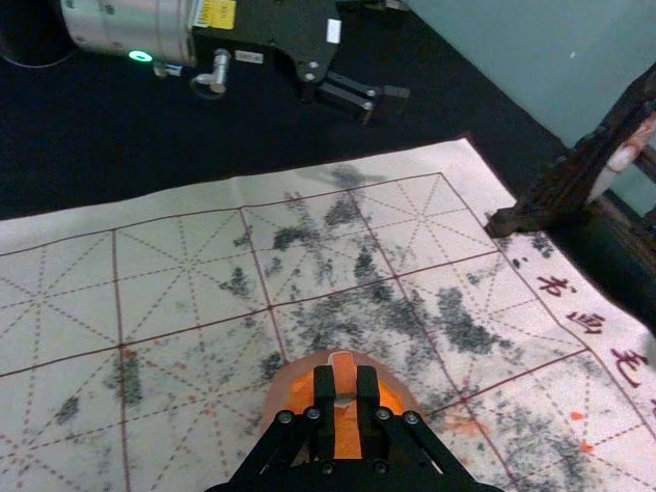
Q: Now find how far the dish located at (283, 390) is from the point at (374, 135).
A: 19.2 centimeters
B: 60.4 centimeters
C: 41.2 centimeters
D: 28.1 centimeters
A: D
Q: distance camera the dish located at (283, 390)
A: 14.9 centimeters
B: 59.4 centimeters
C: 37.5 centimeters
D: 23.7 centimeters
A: D
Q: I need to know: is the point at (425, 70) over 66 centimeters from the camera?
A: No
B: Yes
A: A
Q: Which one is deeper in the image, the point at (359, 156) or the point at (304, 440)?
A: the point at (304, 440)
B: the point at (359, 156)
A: B
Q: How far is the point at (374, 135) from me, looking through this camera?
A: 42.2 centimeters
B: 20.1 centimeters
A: A
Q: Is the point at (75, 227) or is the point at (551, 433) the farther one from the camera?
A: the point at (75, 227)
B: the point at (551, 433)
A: A
